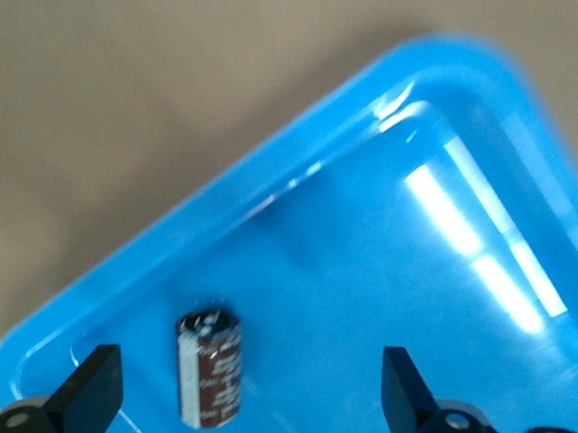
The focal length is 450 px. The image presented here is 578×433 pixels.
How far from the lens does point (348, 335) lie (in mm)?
215

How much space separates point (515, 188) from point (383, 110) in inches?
2.71

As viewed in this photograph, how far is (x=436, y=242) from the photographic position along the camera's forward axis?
201 mm

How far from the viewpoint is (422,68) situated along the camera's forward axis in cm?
15.3

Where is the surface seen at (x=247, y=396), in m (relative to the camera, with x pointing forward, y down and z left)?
(0.227, 0.091, 0.021)

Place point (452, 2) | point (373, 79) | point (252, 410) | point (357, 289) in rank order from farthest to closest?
1. point (252, 410)
2. point (357, 289)
3. point (452, 2)
4. point (373, 79)

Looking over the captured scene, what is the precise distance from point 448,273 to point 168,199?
0.435 feet

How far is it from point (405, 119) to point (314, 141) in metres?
0.049

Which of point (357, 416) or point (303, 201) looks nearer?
point (303, 201)

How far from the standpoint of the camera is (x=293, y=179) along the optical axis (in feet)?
0.572

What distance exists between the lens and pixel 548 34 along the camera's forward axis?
179mm

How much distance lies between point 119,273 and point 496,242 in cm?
16.2

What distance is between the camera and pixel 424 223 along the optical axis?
7.82 inches

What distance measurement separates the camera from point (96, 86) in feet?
0.623

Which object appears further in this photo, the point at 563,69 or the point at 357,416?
the point at 357,416

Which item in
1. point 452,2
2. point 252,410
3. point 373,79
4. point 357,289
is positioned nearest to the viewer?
point 373,79

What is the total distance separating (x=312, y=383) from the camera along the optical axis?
0.731ft

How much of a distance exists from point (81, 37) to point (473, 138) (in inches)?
6.71

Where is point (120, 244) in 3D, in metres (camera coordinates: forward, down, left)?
(0.209, 0.013, 0.080)

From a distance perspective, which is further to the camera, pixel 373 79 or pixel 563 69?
pixel 563 69

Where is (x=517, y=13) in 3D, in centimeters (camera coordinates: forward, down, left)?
(17.7, -8.2, -9.2)

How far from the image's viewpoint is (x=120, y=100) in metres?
0.191

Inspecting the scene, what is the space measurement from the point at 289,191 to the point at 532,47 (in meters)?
0.116
